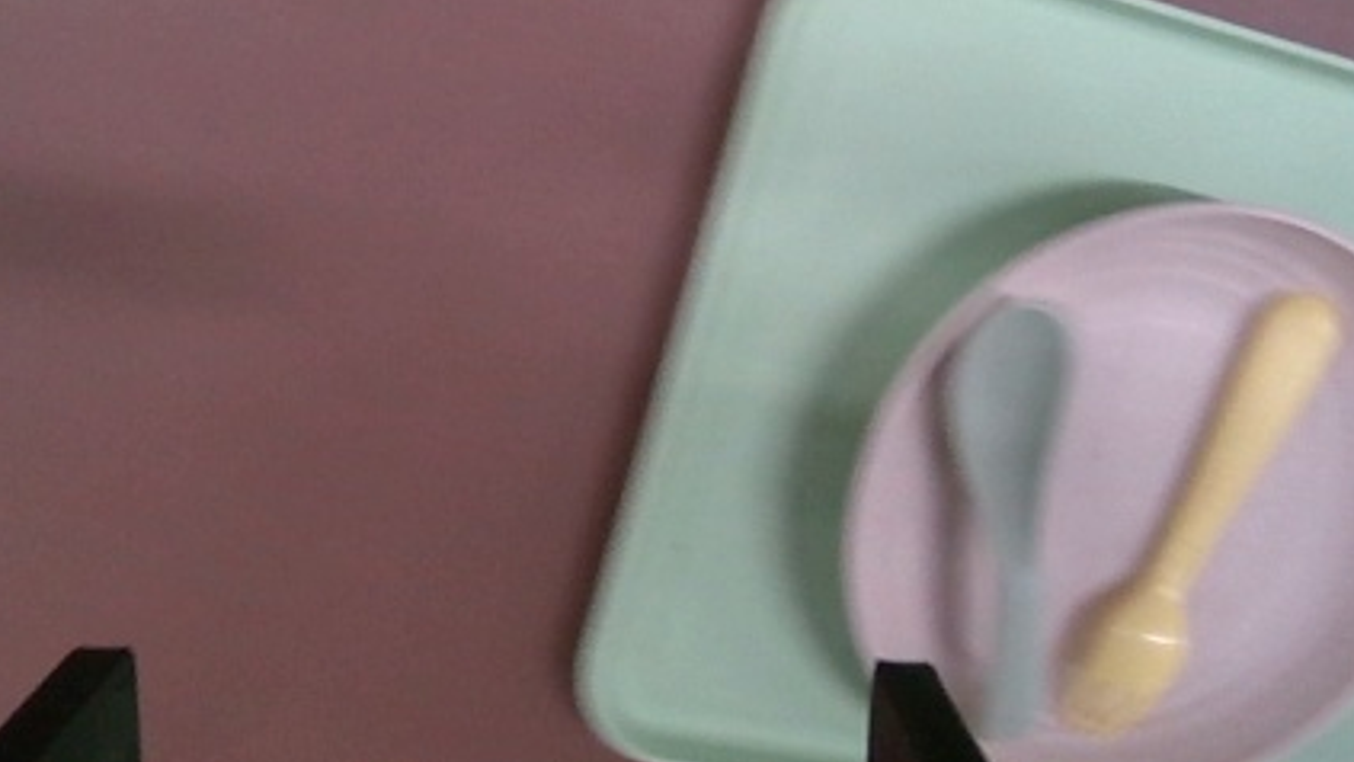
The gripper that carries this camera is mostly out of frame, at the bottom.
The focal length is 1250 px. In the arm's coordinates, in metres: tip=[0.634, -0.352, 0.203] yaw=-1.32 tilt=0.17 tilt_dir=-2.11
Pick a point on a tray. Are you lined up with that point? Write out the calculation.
Tray: at (830, 312)
Where the gripper would land: (464, 336)
Gap right in the image ≈ 0.109 m
Gap up in the image ≈ 0.002 m
Image right, in the arm's axes = (cos(yaw), sin(yaw)) = (cos(-1.32), sin(-1.32)) = (0.248, -0.969)
Image up, in the arm's axes = (-sin(yaw), cos(yaw)) = (0.969, 0.248)
Move = gap right × image right + gap up × image up = 0.109 × (0.248, -0.969) + 0.002 × (0.969, 0.248) = (0.029, -0.105) m
New position = tip + move = (0.634, -0.352) + (0.029, -0.105) = (0.663, -0.457) m
Length of the move = √(0.029² + (-0.105)²) = 0.109 m
Lined up (within 0.02 m)? 0.109 ≥ 0.02, so no
